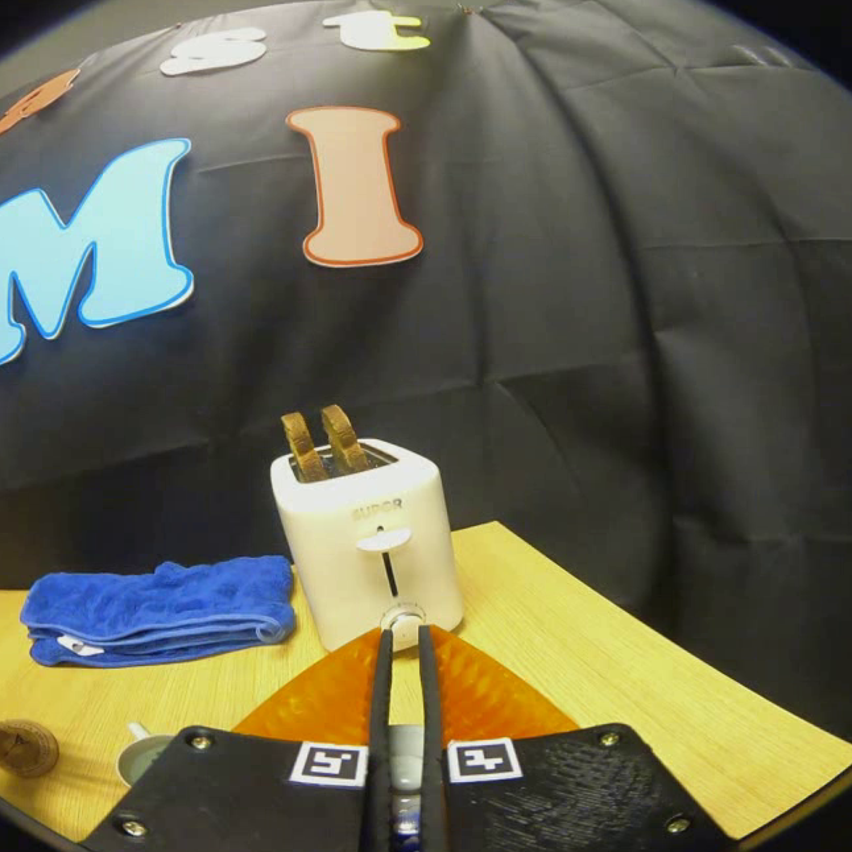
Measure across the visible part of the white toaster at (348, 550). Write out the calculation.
True span ≈ 11.8 cm
Opposite edges: (293, 561), (449, 530)
Apparent span = √((449 - 293)² + (561 - 530)²) = 159 px
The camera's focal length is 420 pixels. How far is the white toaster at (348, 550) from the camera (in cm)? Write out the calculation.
Depth = focal length · true span / apparent span = 420 · 11.8 / 159 = 31.2 cm
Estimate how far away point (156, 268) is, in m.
0.395
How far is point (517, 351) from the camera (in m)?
0.549
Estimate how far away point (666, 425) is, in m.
0.433
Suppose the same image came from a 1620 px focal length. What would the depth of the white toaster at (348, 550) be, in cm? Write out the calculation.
Depth = focal length · true span / apparent span = 1620 · 11.8 / 159 = 120.2 cm
